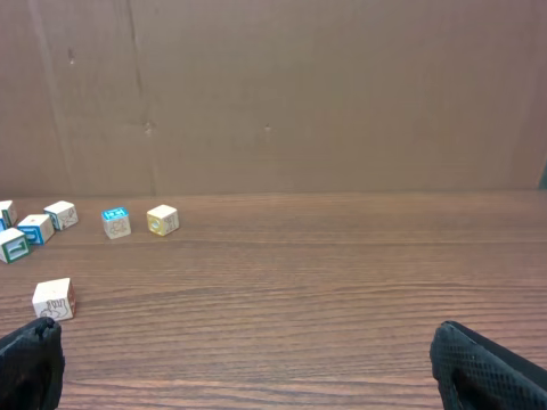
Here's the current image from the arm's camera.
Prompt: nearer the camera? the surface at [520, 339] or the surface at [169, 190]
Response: The surface at [520, 339]

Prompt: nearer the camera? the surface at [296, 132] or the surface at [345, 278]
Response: The surface at [345, 278]

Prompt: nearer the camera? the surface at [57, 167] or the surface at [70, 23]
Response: The surface at [70, 23]

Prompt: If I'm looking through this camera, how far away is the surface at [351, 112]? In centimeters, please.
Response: Approx. 58.2 centimetres

